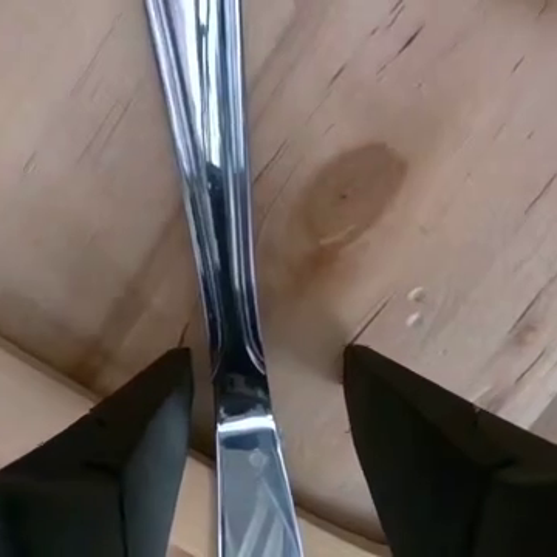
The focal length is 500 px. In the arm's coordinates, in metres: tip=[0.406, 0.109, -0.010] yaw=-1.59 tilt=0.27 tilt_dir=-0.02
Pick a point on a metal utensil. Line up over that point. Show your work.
Metal utensil: at (217, 279)
Where the gripper would land: (274, 364)
Error right in the picture: about -0.012 m
Error up in the picture: about 0.020 m
Picture right, in the arm's axes = (cos(yaw), sin(yaw)) = (cos(-1.59), sin(-1.59)) = (-0.019, -1.000)
Picture up, in the arm's axes = (-sin(yaw), cos(yaw)) = (1.000, -0.019)
Move = error right * picture right + error up * picture up = -0.012 * (-0.019, -1.000) + 0.020 * (1.000, -0.019) = (0.020, 0.012) m
Target = tip + move = (0.406, 0.109) + (0.020, 0.012) = (0.426, 0.121) m
Distance to move = sqrt(0.020^2 + 0.012^2) = 0.023 m
Lined up to begin with (within 0.02 m)? 0.023 >= 0.02, so no
